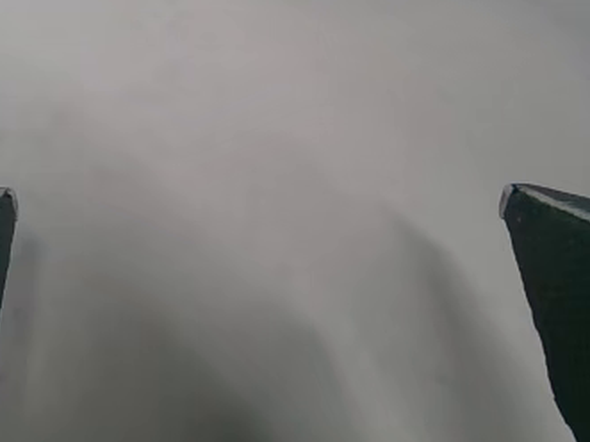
Q: Order the spot at pixel (275, 9) and the spot at pixel (457, 398) by distance to the camera: which is closest?
A: the spot at pixel (457, 398)
Q: Depth to the spot at pixel (270, 343), please. Round it. Spell it out.
A: twelve centimetres
Q: Of the spot at pixel (346, 278) and the spot at pixel (184, 84), which sits deeper in the scene?
A: the spot at pixel (184, 84)
Q: Need to know how much deeper the spot at pixel (471, 353) is than the spot at pixel (569, 328). Round it. Spell it out.
A: three centimetres
Q: Let me check the distance from the spot at pixel (471, 353) to the spot at pixel (275, 9). Round it. Spell it out.
A: nine centimetres
